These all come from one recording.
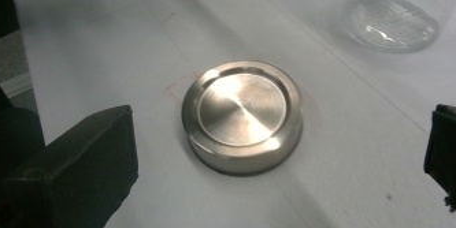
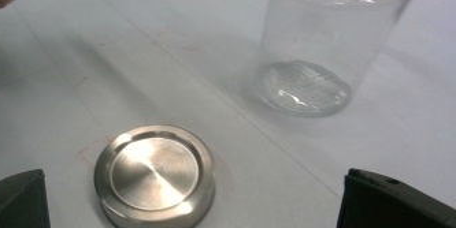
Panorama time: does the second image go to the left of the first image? No
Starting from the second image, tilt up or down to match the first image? Down
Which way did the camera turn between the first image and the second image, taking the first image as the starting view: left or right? Right
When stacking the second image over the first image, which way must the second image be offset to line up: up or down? Up
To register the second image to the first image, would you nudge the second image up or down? Up
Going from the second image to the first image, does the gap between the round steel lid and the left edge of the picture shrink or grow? Grow
